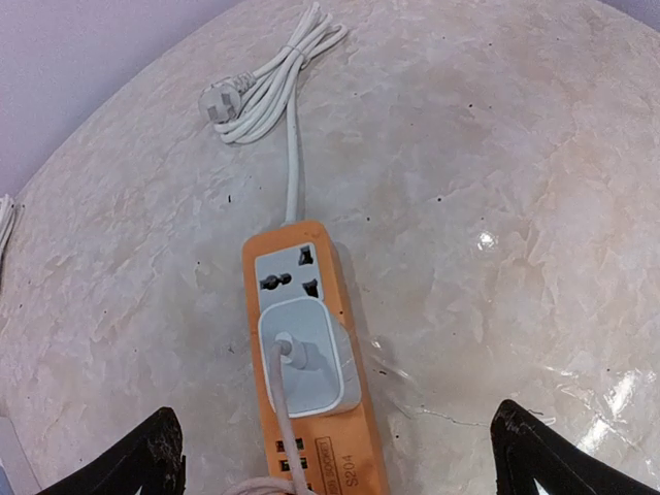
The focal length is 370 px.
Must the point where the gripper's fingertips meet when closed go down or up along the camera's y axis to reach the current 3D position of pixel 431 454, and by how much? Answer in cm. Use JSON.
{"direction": "down", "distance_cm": 5.2}

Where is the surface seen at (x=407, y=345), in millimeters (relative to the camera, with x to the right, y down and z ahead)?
(41, 52, 186)

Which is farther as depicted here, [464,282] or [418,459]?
[464,282]

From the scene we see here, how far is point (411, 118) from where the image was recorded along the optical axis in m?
0.255

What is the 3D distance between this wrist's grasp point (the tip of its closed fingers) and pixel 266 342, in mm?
44

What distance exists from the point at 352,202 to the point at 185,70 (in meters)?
0.293

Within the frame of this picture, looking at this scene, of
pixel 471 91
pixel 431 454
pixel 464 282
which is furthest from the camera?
pixel 471 91

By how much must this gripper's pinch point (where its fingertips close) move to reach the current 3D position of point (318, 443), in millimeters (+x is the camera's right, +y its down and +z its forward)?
(-7, 35, 50)

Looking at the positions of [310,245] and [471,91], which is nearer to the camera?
[310,245]

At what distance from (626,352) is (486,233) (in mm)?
112

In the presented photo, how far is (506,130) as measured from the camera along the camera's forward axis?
9.15 inches

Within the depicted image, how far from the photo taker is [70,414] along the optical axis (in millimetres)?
210

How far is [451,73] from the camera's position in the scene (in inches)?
10.61

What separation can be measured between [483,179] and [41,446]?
0.397 meters

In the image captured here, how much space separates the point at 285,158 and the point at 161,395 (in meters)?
0.188

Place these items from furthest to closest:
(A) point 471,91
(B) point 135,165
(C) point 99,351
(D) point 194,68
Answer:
(D) point 194,68 → (B) point 135,165 → (A) point 471,91 → (C) point 99,351

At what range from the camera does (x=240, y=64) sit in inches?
13.58

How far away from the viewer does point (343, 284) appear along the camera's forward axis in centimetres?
20.1

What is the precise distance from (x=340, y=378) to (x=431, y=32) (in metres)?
0.328

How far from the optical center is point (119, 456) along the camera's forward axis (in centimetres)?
6.4

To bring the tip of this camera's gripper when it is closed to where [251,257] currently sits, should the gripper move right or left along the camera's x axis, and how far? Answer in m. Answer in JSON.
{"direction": "left", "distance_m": 0.045}

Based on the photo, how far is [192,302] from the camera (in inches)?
8.97

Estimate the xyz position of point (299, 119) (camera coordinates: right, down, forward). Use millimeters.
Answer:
(-25, -104, 281)

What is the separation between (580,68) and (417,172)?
200mm

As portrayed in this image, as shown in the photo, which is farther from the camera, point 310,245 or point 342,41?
point 342,41

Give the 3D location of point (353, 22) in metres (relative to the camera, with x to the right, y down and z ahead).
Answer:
(0.023, -0.241, 0.337)

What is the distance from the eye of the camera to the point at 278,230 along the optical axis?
0.199m
